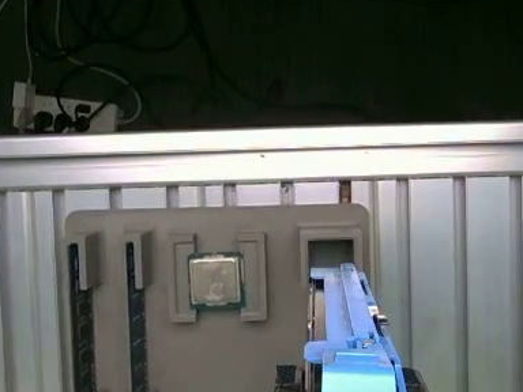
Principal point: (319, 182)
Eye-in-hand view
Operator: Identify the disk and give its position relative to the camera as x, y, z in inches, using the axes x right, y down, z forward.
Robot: (0.4, 1.7, 6.9)
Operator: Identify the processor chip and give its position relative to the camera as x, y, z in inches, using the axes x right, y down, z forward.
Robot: (-2.6, 2.5, 13.9)
